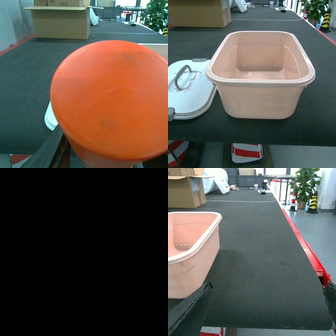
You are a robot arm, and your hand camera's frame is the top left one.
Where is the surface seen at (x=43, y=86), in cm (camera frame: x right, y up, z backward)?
(-16.2, -0.8, -56.9)

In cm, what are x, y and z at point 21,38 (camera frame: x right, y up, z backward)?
(-53.3, 38.8, -123.8)

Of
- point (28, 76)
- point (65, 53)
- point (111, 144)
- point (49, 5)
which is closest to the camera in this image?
point (111, 144)

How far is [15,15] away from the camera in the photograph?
1.143 meters

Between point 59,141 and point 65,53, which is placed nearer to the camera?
point 59,141

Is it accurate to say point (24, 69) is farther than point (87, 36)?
No

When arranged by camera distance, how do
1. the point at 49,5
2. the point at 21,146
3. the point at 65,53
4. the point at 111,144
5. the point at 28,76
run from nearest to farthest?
the point at 111,144, the point at 21,146, the point at 28,76, the point at 65,53, the point at 49,5

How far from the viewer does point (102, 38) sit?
4.207ft

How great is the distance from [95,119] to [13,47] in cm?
114.0

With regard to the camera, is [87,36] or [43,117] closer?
[43,117]

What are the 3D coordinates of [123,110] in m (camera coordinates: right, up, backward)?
(0.018, -0.012, -0.062)

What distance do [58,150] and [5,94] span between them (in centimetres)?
52.9

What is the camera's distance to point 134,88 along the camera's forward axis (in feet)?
0.207

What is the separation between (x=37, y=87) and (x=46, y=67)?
0.192 m

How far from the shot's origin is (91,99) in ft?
0.206

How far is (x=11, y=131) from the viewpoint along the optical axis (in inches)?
15.15

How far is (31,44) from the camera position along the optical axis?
3.651 feet

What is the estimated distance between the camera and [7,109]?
17.77 inches

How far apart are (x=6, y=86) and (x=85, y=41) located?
78.5 cm

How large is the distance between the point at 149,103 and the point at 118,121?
1.6 centimetres

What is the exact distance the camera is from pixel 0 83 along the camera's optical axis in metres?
0.596

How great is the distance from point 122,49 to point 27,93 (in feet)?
1.679

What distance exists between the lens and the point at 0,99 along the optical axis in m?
0.496
